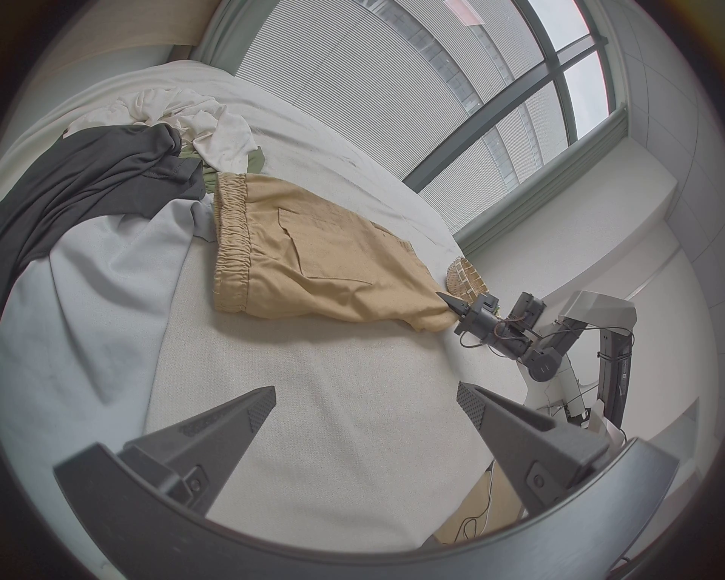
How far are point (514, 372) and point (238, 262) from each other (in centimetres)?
110.4

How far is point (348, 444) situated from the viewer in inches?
6.58

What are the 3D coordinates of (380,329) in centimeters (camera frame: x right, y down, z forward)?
(2.8, 5.9, 29.2)

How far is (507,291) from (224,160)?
2.211m

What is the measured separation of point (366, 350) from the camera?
10.00 inches

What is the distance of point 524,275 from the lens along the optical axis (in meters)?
1.558

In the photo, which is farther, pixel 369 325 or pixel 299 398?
pixel 369 325

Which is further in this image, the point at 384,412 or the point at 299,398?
the point at 384,412

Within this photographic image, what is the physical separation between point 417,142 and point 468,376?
56.91 inches

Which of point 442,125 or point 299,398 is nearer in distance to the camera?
point 299,398

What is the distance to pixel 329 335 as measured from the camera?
9.01 inches

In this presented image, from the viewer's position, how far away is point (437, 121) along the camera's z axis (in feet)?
3.315

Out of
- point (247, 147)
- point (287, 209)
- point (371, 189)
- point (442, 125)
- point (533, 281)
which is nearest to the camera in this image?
point (287, 209)

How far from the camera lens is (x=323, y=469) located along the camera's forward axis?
0.138 metres

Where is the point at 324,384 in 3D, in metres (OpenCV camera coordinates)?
(-0.039, 0.098, 0.191)

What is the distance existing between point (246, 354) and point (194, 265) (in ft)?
0.342

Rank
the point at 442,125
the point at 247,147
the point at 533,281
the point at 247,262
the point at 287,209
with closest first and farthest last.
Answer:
the point at 247,262 < the point at 287,209 < the point at 247,147 < the point at 442,125 < the point at 533,281

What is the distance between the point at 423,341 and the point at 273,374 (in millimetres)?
276

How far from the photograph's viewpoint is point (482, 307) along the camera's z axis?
1.157 feet

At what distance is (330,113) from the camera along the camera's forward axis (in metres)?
0.868

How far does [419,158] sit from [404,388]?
152.8 centimetres

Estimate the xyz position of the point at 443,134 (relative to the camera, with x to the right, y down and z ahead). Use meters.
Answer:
(0.582, -1.115, 1.097)

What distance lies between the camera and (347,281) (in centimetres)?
23.5
